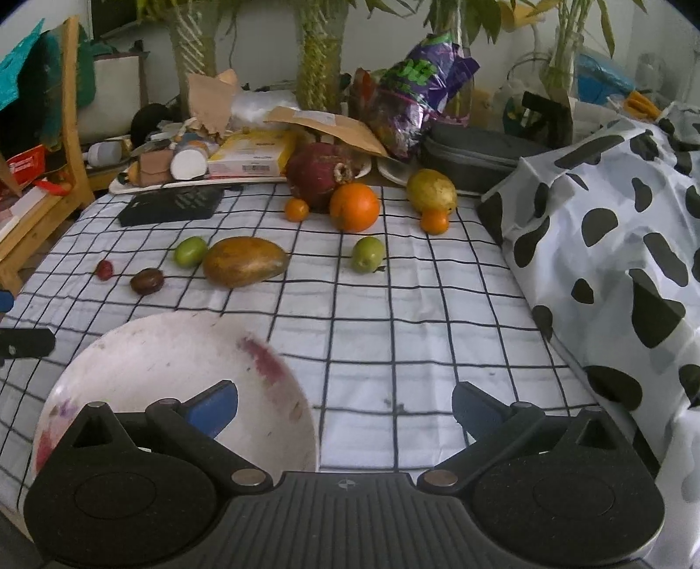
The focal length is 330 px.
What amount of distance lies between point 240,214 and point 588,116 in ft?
1.753

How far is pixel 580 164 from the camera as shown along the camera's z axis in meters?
0.274

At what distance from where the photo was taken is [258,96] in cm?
47.8

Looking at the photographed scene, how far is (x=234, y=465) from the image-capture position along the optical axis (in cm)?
6.0

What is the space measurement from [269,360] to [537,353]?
214 millimetres

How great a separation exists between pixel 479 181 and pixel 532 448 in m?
0.370

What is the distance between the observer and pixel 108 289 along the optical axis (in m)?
0.277

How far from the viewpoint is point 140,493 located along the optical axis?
44 mm

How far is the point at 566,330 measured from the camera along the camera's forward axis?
24.2 cm

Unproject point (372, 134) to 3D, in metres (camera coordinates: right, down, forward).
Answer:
(0.039, -0.251, 0.436)

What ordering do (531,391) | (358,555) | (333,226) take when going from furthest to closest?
(333,226), (531,391), (358,555)

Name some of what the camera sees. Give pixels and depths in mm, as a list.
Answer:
- brown mango (245, 261): 263 mm
- cow-print cloth (613, 228): 248 mm
- yellow mango (431, 191): 340 mm
- white flowered plate (153, 350): 214 mm
- dark red fruit (322, 173): 322 mm

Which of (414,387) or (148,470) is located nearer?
(148,470)

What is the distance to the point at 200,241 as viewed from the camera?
0.298 meters

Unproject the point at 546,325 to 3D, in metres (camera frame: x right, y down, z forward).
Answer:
(0.179, 0.018, 0.255)

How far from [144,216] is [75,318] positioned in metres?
0.170

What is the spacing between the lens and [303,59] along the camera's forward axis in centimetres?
42.5
